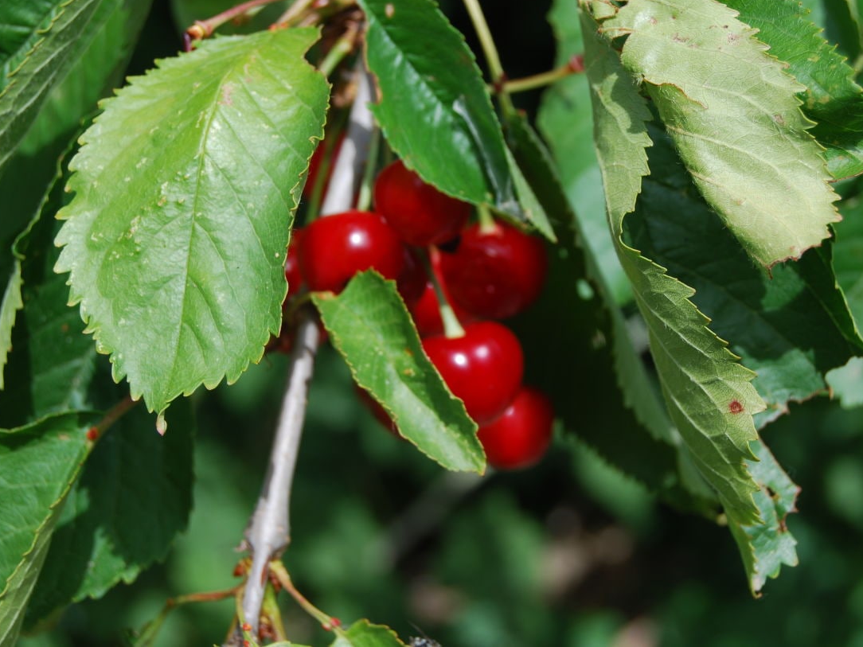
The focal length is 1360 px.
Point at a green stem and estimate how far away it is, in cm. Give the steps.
Pixel: (443, 299)
Edges: (429, 247), (456, 337)
Apparent span = sqrt((456 - 429)^2 + (337 - 247)^2) = 94 px
Real span ≈ 2.1 cm
Distance from the camera = focal length * real span / apparent span = 1360 * 2.1 / 94 = 30.4 cm
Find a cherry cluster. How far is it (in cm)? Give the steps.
Pixel: (464, 290)
Edges: (318, 150), (550, 440)
Apparent span = sqrt((550 - 318)^2 + (440 - 150)^2) = 371 px
Real span ≈ 8.1 cm
Distance from the camera = focal length * real span / apparent span = 1360 * 8.1 / 371 = 29.7 cm
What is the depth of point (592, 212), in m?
0.318
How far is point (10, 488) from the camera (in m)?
0.278
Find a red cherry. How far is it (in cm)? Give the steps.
Pixel: (479, 367)
Edges: (443, 336), (508, 407)
Apparent span = sqrt((508 - 443)^2 + (407 - 336)^2) = 96 px
Real span ≈ 2.1 cm
Distance from the camera = focal length * real span / apparent span = 1360 * 2.1 / 96 = 29.8 cm
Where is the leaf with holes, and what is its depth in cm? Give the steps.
Pixel: (193, 208)
Edges: (133, 395), (254, 34)
Apparent span = sqrt((254 - 133)^2 + (395 - 34)^2) = 381 px
Real span ≈ 6.9 cm
Distance from the camera = focal length * real span / apparent span = 1360 * 6.9 / 381 = 24.6 cm
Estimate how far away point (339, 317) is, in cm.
27.0
